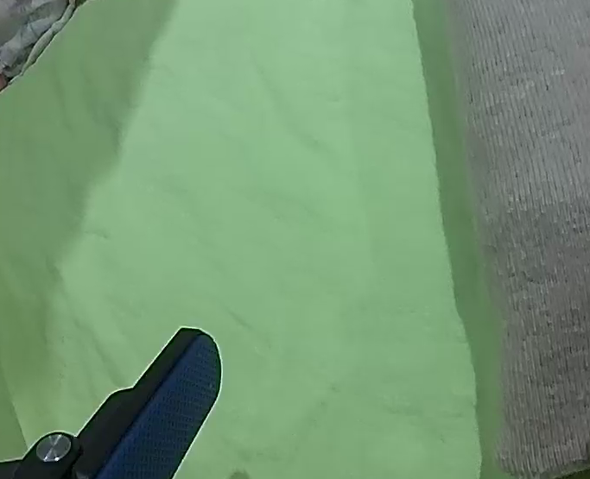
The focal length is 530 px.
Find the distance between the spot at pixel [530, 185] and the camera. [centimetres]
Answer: 15.1 centimetres
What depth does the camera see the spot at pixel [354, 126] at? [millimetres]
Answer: 250 millimetres
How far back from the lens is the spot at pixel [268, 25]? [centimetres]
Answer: 30.9 centimetres
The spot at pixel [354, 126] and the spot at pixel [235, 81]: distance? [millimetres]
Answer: 86 millimetres
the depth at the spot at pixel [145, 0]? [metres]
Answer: 0.379 metres
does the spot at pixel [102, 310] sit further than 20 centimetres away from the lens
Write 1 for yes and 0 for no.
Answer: 1
